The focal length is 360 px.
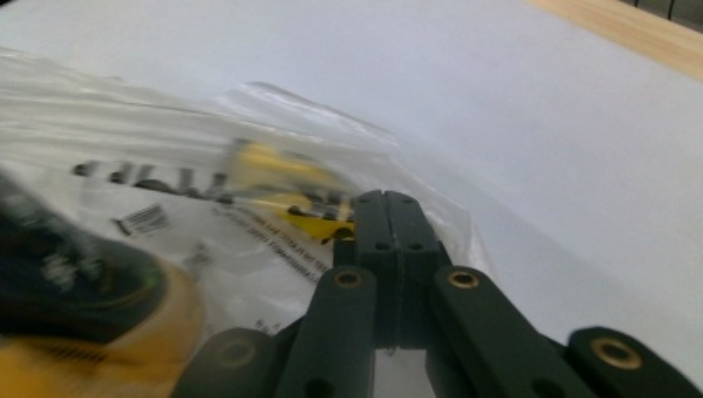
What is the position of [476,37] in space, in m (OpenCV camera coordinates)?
(0.085, -0.109, 0.243)

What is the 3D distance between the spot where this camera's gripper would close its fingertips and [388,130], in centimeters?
11.3

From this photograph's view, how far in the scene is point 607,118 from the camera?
0.653ft

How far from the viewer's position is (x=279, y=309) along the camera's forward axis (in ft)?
0.530

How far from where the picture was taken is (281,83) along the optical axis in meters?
0.245

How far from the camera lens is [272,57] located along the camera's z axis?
0.851 feet

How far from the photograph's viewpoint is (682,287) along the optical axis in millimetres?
153

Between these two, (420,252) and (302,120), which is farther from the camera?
(302,120)

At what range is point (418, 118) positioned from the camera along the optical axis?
0.707 ft

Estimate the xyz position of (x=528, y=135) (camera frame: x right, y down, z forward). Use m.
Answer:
(0.099, -0.035, 0.200)

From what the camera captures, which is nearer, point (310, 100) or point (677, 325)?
point (677, 325)

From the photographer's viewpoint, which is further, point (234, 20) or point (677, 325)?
point (234, 20)

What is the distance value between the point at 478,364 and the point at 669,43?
0.991ft

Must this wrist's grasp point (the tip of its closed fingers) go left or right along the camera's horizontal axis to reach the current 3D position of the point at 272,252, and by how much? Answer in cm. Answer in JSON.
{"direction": "left", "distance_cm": 4.6}

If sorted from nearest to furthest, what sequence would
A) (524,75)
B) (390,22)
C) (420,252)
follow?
(420,252) < (524,75) < (390,22)

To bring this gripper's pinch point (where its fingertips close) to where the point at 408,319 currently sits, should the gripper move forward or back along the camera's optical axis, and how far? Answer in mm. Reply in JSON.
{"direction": "back", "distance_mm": 36}

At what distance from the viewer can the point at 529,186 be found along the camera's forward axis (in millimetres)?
185

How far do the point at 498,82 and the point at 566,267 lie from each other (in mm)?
119

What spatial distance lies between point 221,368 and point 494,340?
41 millimetres

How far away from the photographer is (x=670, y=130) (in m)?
0.191

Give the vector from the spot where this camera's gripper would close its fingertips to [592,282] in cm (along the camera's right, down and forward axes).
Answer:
(9.9, 3.1, 4.7)

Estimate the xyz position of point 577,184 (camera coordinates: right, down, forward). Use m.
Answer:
(0.115, -0.007, 0.182)

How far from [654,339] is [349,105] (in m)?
0.189

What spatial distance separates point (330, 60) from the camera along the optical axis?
9.83 inches

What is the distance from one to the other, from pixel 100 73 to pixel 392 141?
0.777 feet

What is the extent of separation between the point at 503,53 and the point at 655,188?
117 millimetres

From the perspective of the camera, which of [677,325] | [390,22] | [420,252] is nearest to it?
[420,252]
